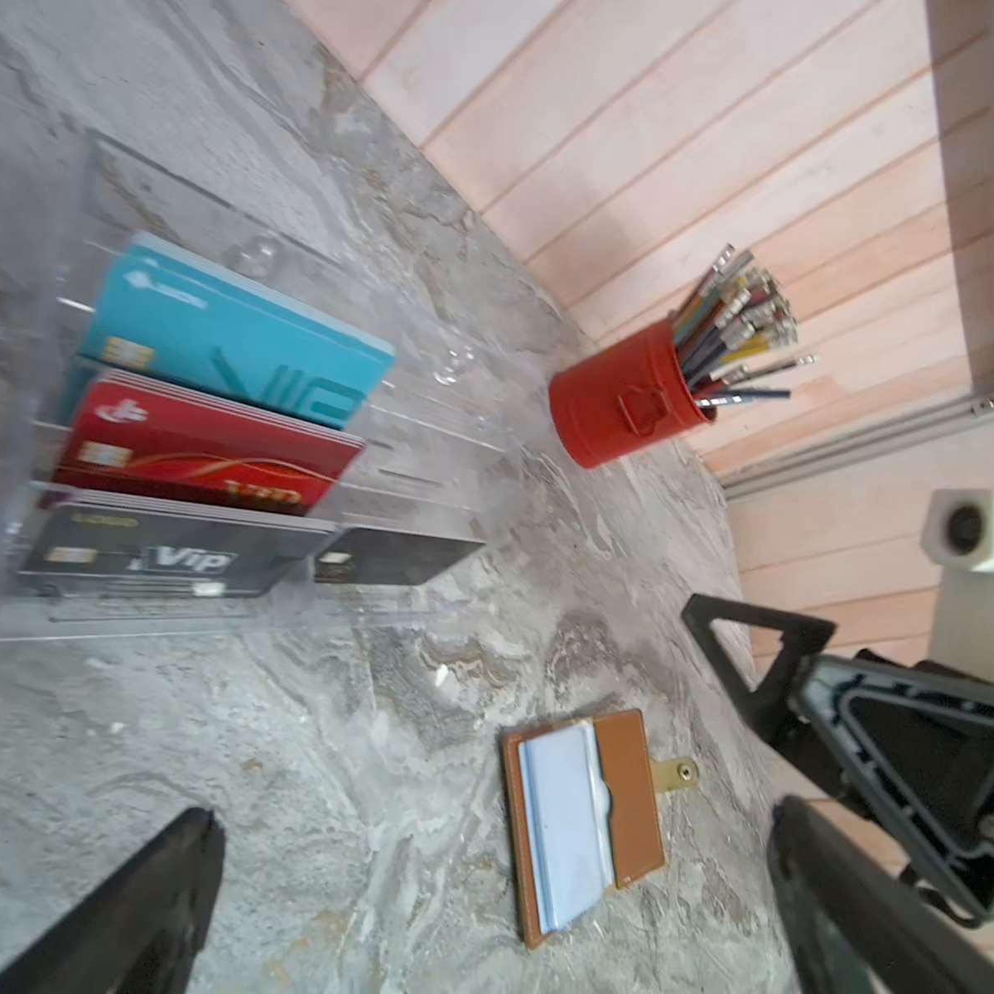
From the camera's view, the space between the red card located at x=172, y=443 and the red cup lies on which side of the red card located at x=172, y=443, right or left?
Answer: right
Of the right or left border of the picture, which does the red card located at x=172, y=443 sit away from?
Answer: right
After exchanging the positions of the red card located at x=172, y=443 and the red cup, would the camera see the red cup as the nearer of the two?
Answer: yes
If a portrait-mode effect kept the foreground crisp and blurred the background, which of the red card located at x=172, y=443 or the red cup would end up blurrier?
Answer: the red cup
